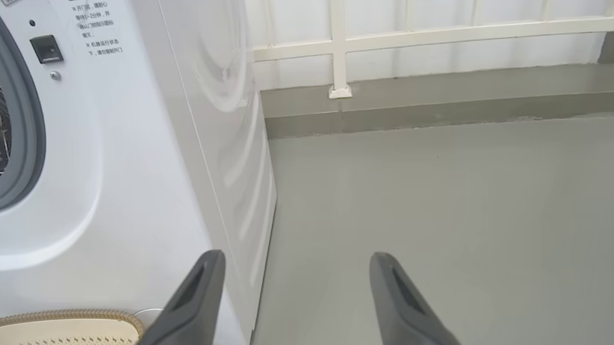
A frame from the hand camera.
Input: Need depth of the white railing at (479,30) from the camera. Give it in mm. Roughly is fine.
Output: 1053 millimetres
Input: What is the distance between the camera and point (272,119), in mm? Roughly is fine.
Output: 1098 millimetres
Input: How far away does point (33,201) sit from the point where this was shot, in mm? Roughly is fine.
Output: 402 millimetres
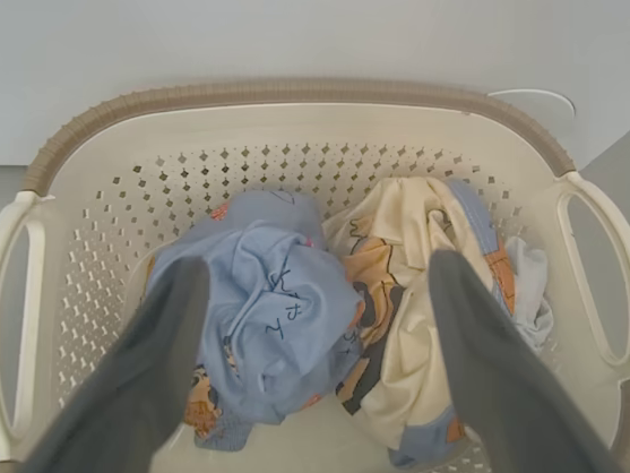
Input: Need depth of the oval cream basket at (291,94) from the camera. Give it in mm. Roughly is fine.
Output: 298 millimetres
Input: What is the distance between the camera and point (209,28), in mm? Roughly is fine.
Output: 258 millimetres
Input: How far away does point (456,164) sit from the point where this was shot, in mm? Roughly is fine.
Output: 345 millimetres
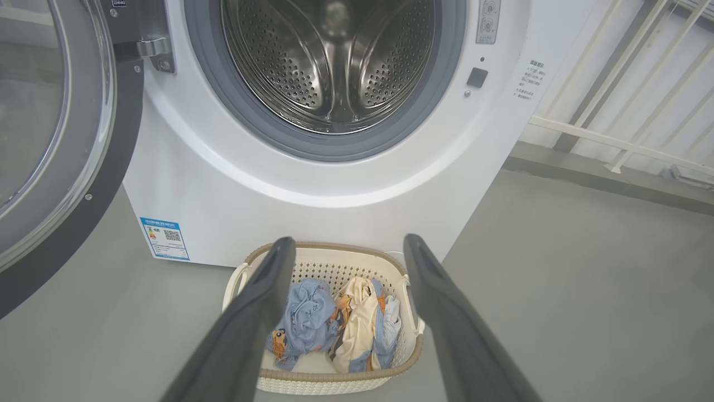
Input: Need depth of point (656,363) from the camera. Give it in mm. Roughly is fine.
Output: 594 millimetres
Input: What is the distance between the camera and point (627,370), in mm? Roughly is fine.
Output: 569 millimetres
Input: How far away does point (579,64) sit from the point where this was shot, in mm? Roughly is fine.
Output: 1100 millimetres
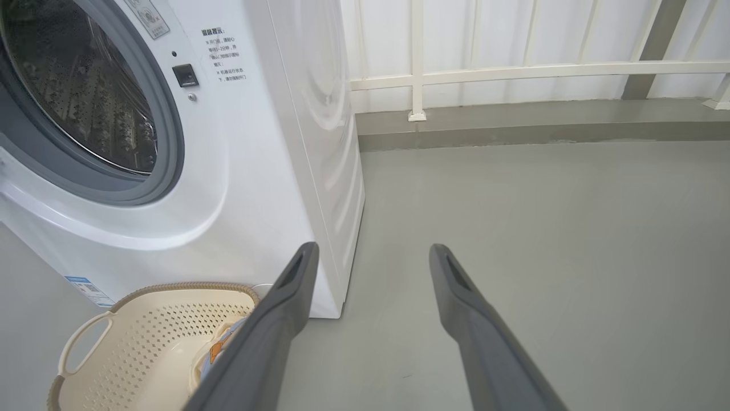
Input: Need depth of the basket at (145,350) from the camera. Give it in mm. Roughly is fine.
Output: 504 millimetres
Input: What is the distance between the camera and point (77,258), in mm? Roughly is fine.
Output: 503 millimetres
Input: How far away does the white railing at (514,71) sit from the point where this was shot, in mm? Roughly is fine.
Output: 963 millimetres
